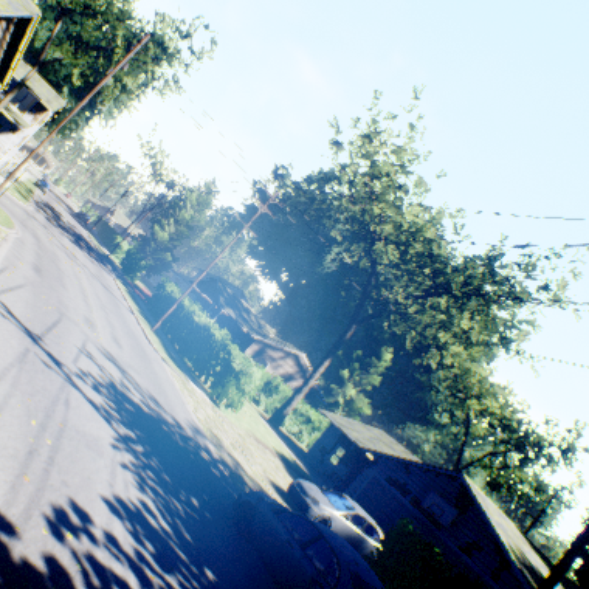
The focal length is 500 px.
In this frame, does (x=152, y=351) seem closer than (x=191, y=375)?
Yes

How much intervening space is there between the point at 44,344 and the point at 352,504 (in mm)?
14083

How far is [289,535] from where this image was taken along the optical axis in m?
11.1

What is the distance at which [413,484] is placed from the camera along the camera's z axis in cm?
2762

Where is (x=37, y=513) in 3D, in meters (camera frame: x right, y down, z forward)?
(-3.31, 2.81, 6.16)

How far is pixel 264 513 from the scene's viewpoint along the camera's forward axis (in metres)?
11.8

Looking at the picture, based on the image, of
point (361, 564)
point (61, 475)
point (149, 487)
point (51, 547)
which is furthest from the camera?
point (361, 564)

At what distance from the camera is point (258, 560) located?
11677mm

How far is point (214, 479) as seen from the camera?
1410 cm

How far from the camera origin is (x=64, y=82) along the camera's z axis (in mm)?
65795

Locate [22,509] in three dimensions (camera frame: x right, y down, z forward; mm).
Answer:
(-3419, 2684, 5968)

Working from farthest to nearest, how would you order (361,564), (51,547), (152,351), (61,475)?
(152,351) > (361,564) > (61,475) > (51,547)

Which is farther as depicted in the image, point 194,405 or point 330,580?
point 194,405

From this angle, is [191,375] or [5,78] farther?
[191,375]

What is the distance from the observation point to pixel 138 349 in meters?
21.5

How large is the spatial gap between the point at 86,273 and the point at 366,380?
157ft

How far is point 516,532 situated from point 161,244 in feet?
183

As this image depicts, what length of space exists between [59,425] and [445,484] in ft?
73.0

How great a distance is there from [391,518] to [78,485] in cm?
2272

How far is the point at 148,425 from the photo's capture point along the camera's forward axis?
13209mm

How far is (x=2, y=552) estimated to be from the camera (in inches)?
201

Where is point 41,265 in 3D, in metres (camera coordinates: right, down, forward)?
(-10.79, -1.20, 19.62)

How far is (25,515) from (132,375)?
1079 centimetres
